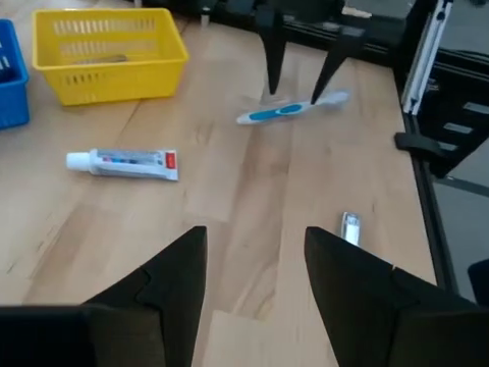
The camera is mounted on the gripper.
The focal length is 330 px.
If you swept your eyes up from the bottom edge of the picture, which of the toothbrush at <337, 97> or the white toothpaste tube at <104, 162> would you come to first?
=> The white toothpaste tube
If a marble started at the yellow bin at <90, 50> and rolled straight toward the right edge of the photo, would it cross the photo's centre line?
=> Yes
If the camera were level and pointing due north, would the white toothpaste tube at <104, 162> be toward the east or west?
=> West
In 'from the camera, the white toothpaste tube at <104, 162> is on the ___ of the toothbrush at <337, 97>', which option is incorrect, right or left?
=> Right
